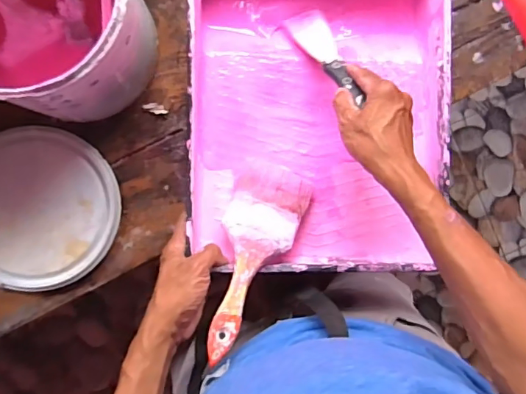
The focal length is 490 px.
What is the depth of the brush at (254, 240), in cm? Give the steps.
Opposite edges: (290, 172), (209, 367)
Actual size parallel to the image plane ≈ 20.9 cm
Size in the image = √((290 − 209)² + (367 − 172)²) = 211 px
Distance from the camera = focal length × actual size ÷ size in the image = 490 × 20.9 ÷ 211 = 48.5 cm
